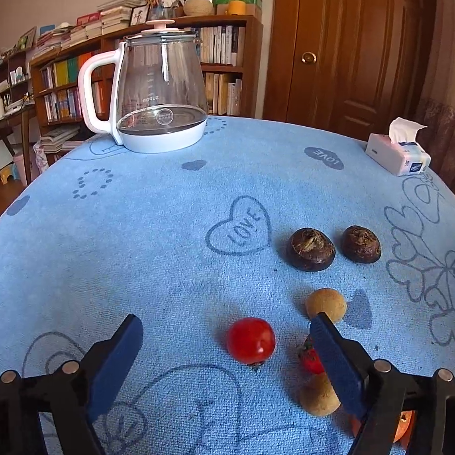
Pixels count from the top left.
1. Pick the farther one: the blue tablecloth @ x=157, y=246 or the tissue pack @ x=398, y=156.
tissue pack
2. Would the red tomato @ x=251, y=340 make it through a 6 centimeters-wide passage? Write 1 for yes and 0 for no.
1
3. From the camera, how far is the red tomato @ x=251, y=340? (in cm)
13.0
